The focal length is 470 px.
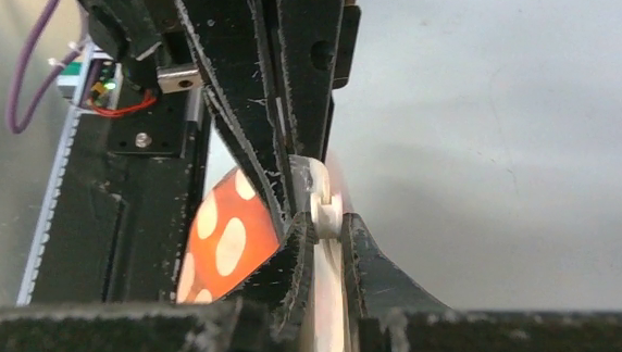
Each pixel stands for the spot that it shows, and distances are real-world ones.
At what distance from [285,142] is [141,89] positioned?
37.0 cm

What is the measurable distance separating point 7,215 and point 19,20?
0.782 ft

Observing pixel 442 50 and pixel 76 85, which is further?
pixel 442 50

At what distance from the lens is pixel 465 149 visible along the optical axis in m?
0.481

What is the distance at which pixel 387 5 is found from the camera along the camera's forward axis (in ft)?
1.852

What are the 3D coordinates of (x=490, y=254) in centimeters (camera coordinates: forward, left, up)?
(43.3, -16.9, -7.4)

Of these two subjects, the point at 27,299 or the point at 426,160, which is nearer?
the point at 27,299

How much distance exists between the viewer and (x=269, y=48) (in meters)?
0.141

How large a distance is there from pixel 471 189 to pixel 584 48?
0.840ft

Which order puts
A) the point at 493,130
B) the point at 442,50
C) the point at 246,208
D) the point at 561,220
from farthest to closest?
the point at 442,50
the point at 493,130
the point at 561,220
the point at 246,208

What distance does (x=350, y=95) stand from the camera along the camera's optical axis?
50.5 centimetres

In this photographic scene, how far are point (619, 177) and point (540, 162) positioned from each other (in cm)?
8.4

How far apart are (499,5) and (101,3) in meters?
0.456

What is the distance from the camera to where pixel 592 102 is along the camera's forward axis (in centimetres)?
51.3

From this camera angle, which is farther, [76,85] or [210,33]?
[76,85]

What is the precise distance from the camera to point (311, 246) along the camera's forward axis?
115 mm

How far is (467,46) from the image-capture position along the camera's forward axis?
0.542 meters

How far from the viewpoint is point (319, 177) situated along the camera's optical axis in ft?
0.488

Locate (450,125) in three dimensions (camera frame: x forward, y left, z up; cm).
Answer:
(49.3, -15.0, 5.4)

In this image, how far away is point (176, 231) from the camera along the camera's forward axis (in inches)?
16.98

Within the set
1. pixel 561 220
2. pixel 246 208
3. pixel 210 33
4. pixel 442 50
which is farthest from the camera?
pixel 442 50

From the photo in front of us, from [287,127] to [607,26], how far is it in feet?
1.931

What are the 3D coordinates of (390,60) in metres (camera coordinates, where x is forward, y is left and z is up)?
(0.528, -0.091, 0.132)
